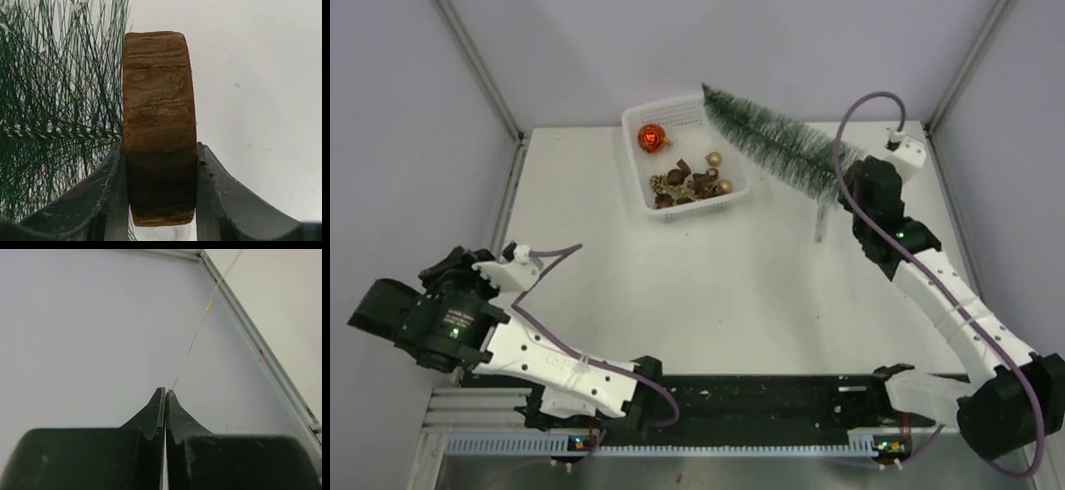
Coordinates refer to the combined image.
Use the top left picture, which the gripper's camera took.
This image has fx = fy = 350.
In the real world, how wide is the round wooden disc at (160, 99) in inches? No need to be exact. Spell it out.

one inch

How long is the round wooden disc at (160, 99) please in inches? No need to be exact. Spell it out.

three inches

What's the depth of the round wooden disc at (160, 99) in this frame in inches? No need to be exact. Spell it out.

five inches

